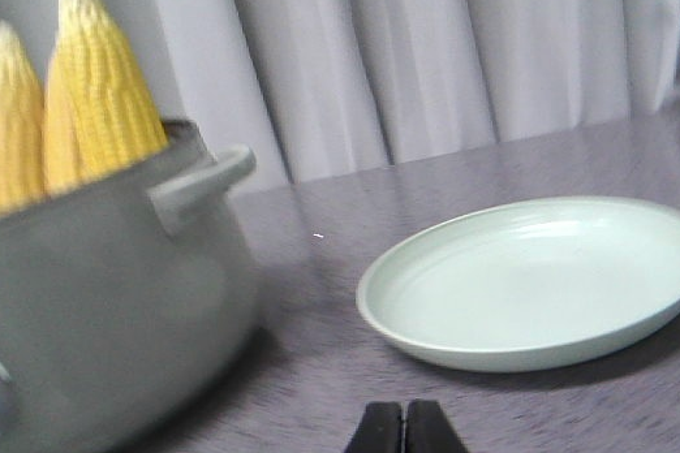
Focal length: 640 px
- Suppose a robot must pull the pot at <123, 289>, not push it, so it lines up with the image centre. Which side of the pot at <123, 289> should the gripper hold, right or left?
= right
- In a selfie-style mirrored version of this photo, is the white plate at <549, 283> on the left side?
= yes
